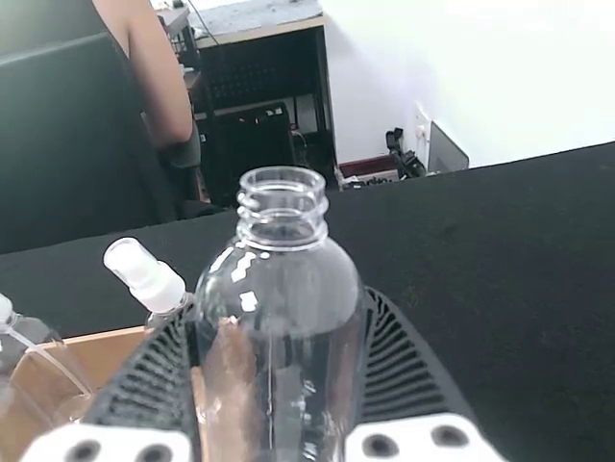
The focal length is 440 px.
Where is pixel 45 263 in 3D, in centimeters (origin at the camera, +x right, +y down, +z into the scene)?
(-26.5, 3.6, 45.5)

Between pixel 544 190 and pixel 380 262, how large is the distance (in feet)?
0.545

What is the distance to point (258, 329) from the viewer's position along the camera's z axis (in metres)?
0.103

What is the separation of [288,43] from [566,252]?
1331 mm

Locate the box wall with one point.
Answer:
(86, 340)

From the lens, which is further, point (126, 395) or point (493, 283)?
point (493, 283)

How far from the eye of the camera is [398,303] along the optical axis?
32.8 centimetres

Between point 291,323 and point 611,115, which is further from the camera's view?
point 611,115

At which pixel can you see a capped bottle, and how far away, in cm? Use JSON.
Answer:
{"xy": [145, 279], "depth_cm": 19.2}

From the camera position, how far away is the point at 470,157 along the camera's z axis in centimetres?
105.1

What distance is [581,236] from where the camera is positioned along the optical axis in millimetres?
344

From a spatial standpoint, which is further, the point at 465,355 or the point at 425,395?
the point at 465,355

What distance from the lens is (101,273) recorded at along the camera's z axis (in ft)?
1.395

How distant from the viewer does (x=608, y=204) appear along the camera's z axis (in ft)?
1.198

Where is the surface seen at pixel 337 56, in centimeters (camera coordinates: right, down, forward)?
(12.0, -56.2, 143.2)

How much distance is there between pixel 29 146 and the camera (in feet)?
2.024

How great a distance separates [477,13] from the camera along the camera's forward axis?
2.873 ft

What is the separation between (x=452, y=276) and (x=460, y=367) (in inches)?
3.10

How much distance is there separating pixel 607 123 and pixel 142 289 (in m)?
0.660
